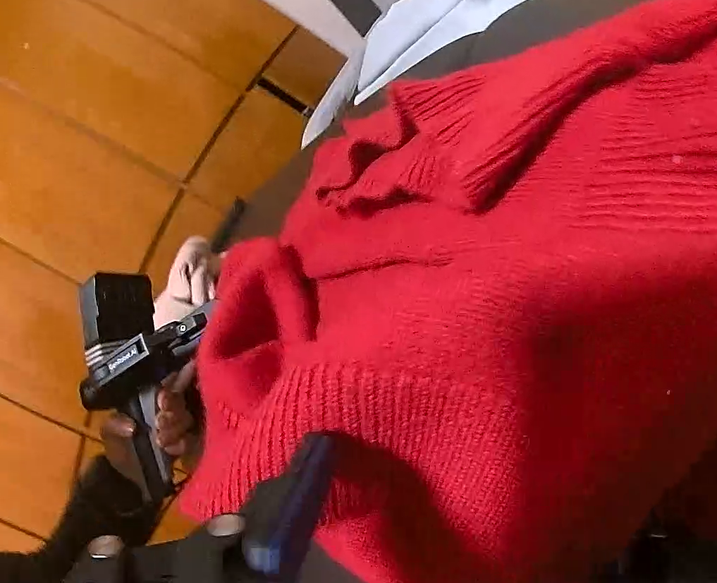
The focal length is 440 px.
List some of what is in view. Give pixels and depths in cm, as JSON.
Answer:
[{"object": "white label", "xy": [117, 361], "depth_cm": 31.7}]

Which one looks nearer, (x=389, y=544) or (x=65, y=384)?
(x=389, y=544)

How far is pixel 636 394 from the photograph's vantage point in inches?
3.28

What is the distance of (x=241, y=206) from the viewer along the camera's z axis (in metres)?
0.995

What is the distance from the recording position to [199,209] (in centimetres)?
122.9

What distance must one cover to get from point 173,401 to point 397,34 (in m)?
0.766

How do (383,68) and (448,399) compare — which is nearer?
(448,399)

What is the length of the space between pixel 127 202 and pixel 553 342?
4.196 feet

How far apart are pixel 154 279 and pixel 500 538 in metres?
1.232

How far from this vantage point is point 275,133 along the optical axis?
4.442 ft

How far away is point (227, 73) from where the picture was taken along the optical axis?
127.7 centimetres

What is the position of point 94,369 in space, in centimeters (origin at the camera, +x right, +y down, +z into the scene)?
(-24.1, 6.3, 33.4)

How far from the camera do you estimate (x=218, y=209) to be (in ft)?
4.117

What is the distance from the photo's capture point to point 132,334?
1.212 feet

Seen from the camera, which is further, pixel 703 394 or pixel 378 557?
pixel 378 557

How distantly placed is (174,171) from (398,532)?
4.264ft

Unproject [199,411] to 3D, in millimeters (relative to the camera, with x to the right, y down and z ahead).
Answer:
(-168, 119, 418)

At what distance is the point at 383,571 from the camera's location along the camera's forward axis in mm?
100
